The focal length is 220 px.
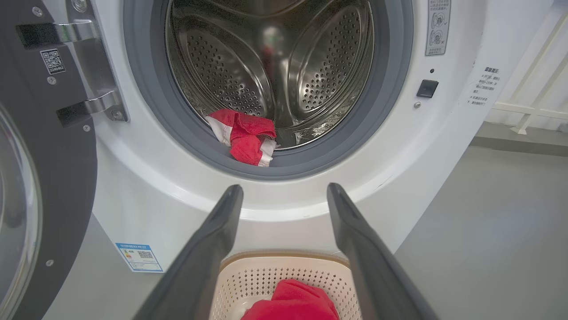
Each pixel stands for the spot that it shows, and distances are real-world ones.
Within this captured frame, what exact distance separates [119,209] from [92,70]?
0.23 m

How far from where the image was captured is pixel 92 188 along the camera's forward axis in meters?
0.24

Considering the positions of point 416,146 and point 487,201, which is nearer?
point 416,146

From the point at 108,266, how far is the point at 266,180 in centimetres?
44.5

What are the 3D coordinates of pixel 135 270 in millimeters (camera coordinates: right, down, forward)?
(-345, 232, 483)

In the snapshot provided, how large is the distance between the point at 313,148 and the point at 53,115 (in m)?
0.32

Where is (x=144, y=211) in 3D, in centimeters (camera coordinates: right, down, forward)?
(-24.1, 7.1, 36.6)

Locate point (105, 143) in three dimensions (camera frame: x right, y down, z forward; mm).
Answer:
(-254, -39, 297)

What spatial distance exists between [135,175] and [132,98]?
11.7cm

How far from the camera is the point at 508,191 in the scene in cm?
100.0

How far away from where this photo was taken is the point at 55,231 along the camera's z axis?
8.15 inches

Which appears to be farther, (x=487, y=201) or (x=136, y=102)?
(x=487, y=201)

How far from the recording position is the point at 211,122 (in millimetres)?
347

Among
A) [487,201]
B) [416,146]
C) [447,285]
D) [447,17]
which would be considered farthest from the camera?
[487,201]

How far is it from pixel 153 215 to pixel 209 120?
0.20 meters

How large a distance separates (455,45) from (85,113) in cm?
43.5

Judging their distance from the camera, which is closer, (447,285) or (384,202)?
(384,202)

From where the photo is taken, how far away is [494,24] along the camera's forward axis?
214mm

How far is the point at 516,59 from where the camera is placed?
0.23 m

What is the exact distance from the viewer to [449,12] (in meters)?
0.22

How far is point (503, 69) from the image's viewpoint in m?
0.24

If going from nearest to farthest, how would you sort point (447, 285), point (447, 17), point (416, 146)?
point (447, 17)
point (416, 146)
point (447, 285)

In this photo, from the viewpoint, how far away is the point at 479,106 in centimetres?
26.8
